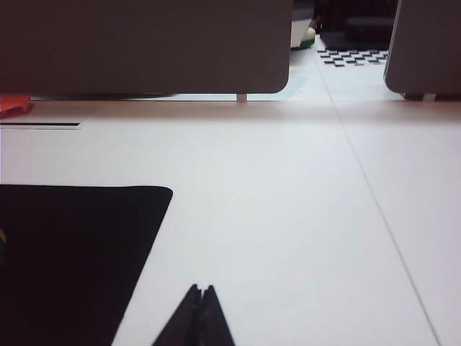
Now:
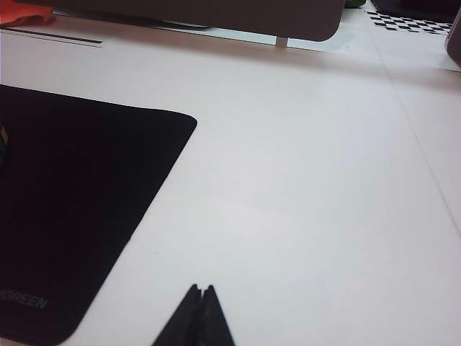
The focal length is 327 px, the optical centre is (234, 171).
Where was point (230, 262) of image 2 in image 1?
hidden
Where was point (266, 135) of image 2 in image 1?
[234, 195]
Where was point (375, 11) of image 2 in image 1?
[324, 48]
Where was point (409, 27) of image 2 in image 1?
[355, 60]
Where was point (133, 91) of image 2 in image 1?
[113, 169]
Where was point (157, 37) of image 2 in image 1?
[129, 110]
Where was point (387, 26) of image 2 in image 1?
[335, 63]
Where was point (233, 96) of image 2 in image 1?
[203, 159]
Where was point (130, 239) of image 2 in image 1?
[123, 318]
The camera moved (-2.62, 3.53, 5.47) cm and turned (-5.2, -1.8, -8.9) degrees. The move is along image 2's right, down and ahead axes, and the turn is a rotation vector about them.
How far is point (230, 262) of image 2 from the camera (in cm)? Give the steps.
In image 1: hidden, so can't triangulate
Estimated depth: about 24.6 cm
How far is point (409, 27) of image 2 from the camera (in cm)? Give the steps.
In image 1: (355, 60)
Lens distortion: small
Without the rotation = (355, 60) rotated by (5.2, 1.8, 8.9) degrees = (390, 46)
Parallax in x = 390 - 409 = -19 px
Pixels from centre = 390 - 234 = 156 px
Depth = (focal length * move right - pixels from centre * move ahead) / parallax = (327 * (-2.62) - 156 * 5.47) / (-19) = (-856.74 - 853.32) / (-19) = -1710.06 / (-19) = 90.0 cm
